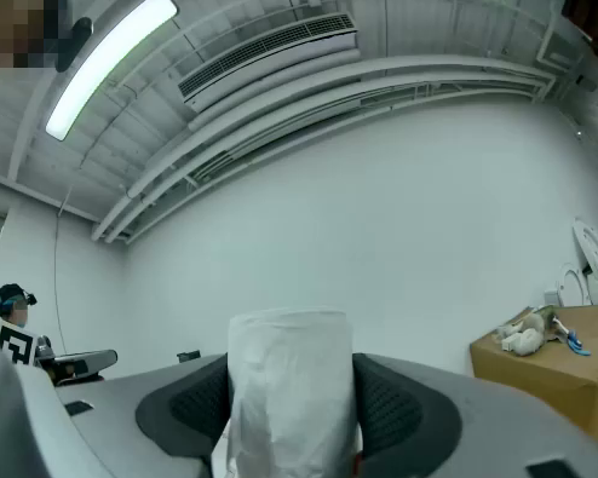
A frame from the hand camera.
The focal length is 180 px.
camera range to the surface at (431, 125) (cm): 133
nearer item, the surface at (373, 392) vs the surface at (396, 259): surface at (373, 392)
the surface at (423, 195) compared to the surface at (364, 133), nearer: surface at (423, 195)
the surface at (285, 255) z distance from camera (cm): 129
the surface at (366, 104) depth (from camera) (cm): 145
